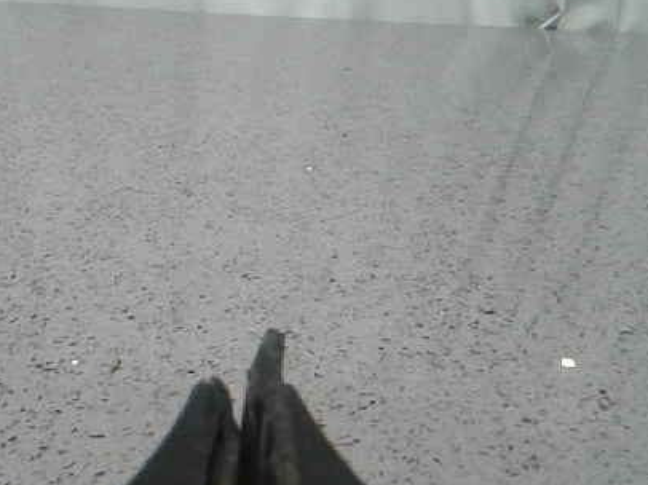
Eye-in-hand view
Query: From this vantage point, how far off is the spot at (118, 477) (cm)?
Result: 19.8 cm.
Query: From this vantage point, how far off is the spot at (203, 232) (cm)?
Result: 33.1 cm.
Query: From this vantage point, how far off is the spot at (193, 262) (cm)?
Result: 30.5 cm.
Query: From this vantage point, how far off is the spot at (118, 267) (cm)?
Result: 29.6 cm.
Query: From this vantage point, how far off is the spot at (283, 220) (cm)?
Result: 34.7 cm.
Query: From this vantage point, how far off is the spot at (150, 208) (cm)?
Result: 34.7 cm.
